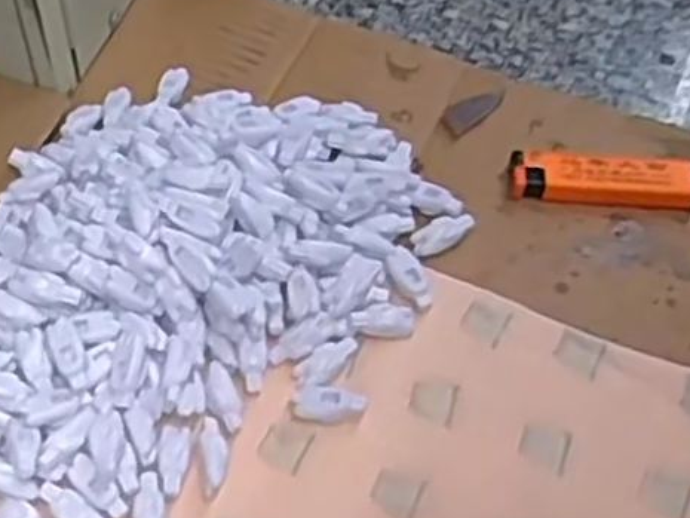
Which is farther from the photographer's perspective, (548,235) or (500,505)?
(548,235)

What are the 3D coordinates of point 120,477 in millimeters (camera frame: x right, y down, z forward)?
(-84, 82, 393)

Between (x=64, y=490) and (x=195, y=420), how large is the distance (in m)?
0.056

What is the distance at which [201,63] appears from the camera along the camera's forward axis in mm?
527

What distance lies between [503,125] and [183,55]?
0.161 metres

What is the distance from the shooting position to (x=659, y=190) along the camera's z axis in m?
0.482

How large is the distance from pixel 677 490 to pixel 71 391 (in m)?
0.229

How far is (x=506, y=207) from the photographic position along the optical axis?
0.485 meters

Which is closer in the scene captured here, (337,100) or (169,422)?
(169,422)

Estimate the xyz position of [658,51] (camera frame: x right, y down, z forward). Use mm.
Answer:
(157, -106, 554)

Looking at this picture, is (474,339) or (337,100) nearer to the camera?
(474,339)

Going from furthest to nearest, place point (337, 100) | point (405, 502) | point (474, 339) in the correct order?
point (337, 100) → point (474, 339) → point (405, 502)

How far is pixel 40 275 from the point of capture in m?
0.412

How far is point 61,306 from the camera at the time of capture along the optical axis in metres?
0.413

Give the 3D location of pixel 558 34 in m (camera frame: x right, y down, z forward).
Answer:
(0.109, -0.116, 0.558)

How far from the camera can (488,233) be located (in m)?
0.473

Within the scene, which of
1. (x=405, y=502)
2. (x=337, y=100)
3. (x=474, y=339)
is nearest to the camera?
(x=405, y=502)

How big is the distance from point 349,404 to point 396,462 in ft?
0.091

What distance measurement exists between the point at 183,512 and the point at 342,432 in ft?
0.225

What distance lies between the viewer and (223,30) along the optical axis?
1.769 feet

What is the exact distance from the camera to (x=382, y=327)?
44.1 centimetres

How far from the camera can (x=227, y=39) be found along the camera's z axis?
0.537 meters
